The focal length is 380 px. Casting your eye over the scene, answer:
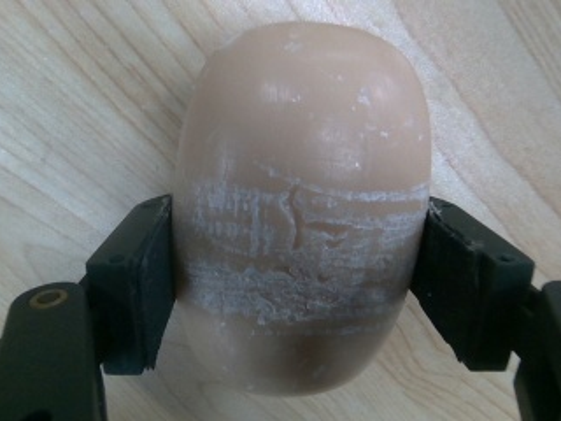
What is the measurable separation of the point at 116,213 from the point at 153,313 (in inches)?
1.65

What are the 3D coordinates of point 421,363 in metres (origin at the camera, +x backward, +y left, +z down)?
(-0.125, -0.046, 0.050)

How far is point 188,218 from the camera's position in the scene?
73 mm

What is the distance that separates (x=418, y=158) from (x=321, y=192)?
0.79 inches

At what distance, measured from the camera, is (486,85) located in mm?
98

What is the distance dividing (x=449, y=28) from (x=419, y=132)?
0.04m

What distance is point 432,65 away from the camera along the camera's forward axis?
9.6 cm

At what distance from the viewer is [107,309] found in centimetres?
6.5

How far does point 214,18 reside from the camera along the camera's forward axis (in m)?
0.09

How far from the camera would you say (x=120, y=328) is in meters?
0.07

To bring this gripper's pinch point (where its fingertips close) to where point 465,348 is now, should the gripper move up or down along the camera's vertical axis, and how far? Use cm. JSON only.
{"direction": "down", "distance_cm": 2.0}

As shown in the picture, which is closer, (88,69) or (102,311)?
(102,311)

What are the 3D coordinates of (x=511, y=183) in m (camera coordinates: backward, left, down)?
(-0.107, -0.064, -0.008)

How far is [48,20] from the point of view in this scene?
87 millimetres

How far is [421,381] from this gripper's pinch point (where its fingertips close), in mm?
67

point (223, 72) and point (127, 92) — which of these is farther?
point (127, 92)

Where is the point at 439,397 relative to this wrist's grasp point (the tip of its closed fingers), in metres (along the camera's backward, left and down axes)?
(-0.017, -0.048, 0.057)

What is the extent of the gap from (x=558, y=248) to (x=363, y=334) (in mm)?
76

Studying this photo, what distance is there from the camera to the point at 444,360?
125mm

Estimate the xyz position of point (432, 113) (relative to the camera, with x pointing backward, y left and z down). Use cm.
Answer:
(-10.0, -3.9, -2.5)

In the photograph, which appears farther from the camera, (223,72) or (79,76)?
(79,76)

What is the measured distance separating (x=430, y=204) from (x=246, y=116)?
2.25 inches

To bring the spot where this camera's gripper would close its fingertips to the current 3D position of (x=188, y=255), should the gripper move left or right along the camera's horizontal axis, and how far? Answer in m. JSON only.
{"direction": "left", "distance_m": 0.024}

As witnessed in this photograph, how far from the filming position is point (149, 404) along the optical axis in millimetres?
123
